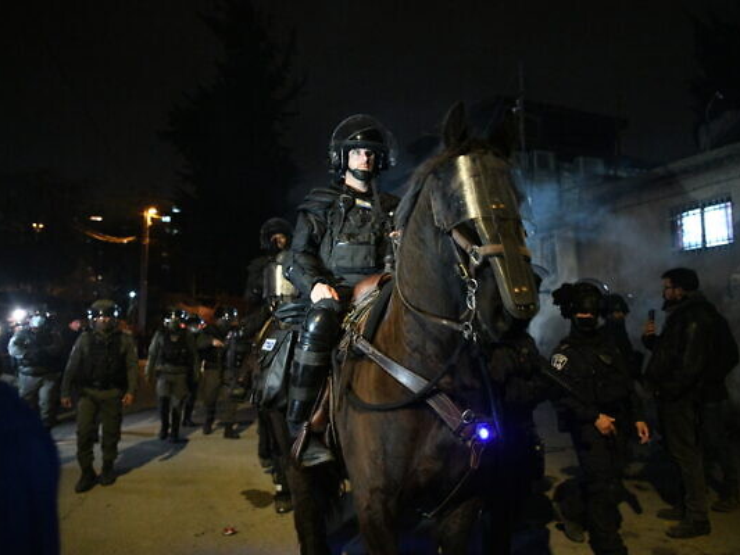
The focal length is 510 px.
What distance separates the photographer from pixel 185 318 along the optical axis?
36.2 ft

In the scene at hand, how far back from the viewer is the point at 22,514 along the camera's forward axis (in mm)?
1273

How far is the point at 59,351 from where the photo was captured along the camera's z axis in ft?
30.6

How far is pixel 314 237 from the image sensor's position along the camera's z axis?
12.6 feet

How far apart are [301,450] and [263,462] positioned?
5.12 meters

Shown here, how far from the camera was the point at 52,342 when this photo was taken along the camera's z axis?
30.8ft

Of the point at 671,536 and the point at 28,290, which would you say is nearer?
the point at 671,536

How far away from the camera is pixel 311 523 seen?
3852 mm

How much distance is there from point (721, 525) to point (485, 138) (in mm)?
5434

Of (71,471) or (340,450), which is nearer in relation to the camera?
(340,450)

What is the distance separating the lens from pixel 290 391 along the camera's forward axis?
343cm

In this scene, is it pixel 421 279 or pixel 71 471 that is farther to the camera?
pixel 71 471

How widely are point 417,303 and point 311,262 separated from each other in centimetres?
124

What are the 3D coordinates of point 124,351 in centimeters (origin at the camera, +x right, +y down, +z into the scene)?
(-365, 111, 785)

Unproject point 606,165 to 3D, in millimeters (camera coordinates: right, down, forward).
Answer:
(11730, -5553, 25056)

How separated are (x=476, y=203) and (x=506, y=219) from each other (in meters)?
0.14

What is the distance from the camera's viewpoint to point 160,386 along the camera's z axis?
33.2 ft

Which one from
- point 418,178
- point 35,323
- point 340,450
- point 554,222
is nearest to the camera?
point 418,178

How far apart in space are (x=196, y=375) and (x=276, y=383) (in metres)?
7.57

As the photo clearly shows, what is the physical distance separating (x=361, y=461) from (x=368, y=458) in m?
0.06

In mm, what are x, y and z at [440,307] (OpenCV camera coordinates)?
(357, 149, 2569)

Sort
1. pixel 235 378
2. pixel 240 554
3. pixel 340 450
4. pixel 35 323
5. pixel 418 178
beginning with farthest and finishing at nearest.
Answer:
pixel 35 323 > pixel 235 378 > pixel 240 554 > pixel 340 450 > pixel 418 178

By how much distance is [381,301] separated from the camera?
3.05 m
